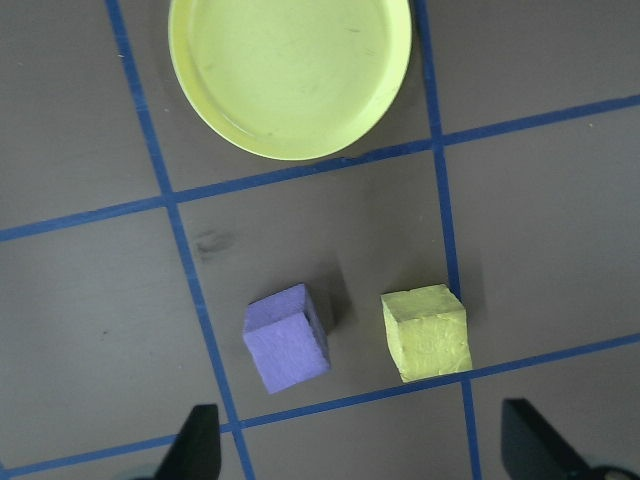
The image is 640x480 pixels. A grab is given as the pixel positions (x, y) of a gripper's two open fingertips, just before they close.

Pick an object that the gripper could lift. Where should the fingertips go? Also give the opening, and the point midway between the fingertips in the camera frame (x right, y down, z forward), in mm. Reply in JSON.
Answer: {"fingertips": [[382, 341], [468, 325]], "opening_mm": 80, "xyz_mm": [92, 85, 419]}

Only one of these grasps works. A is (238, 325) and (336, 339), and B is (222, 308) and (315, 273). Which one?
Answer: A

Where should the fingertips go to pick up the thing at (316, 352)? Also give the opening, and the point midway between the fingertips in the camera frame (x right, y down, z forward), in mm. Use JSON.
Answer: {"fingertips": [[248, 352], [327, 323]], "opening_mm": 78, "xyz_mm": [-33, 90, 422]}

